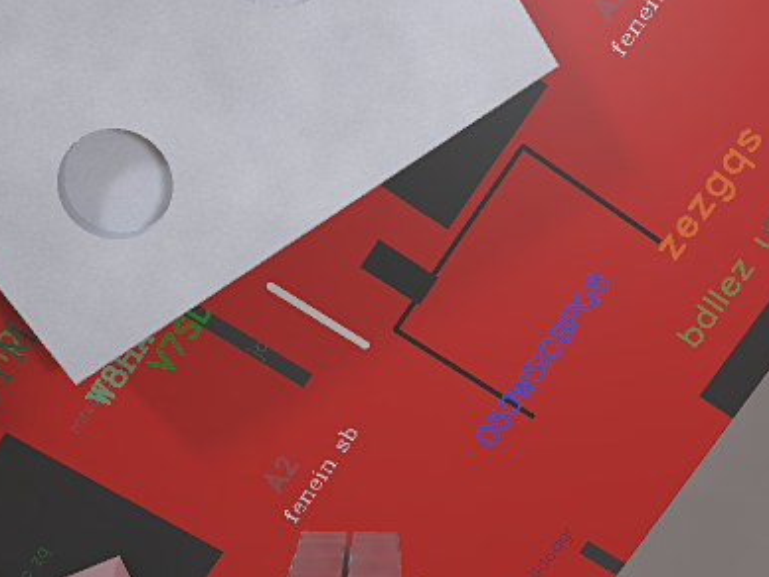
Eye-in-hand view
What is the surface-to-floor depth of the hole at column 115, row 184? 1.0 cm.
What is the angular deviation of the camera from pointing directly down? 16 degrees.
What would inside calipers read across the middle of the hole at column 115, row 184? 3.3 cm.
